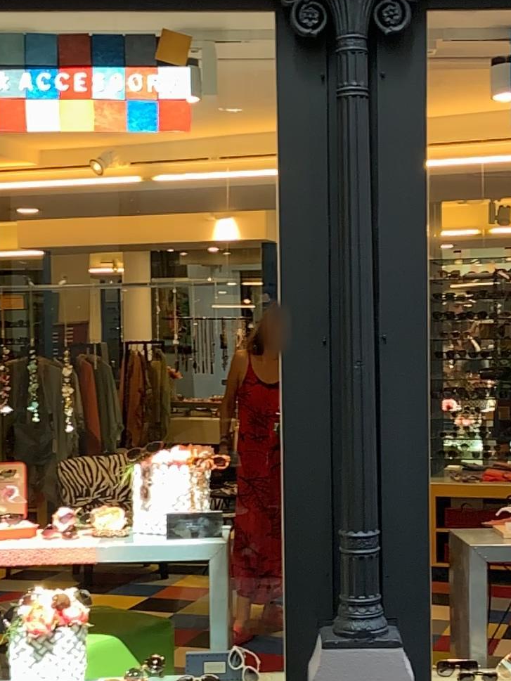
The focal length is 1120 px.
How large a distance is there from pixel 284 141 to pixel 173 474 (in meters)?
1.29

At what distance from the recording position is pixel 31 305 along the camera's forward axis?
407 cm

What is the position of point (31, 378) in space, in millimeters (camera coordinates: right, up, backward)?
(-803, -139, -4088)

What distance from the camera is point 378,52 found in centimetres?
333

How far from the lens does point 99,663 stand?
3.59m

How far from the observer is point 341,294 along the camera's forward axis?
132 inches

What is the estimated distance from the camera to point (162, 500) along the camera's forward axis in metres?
4.00

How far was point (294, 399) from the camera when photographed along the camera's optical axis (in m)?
3.40

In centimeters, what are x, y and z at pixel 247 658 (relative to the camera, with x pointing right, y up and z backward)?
(-3, -104, -367)

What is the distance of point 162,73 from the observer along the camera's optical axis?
342 centimetres

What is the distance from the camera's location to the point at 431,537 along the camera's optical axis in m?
3.76

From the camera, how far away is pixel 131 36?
3.48 m

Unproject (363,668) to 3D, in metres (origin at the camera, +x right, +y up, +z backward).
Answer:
(0.32, -0.97, -3.29)
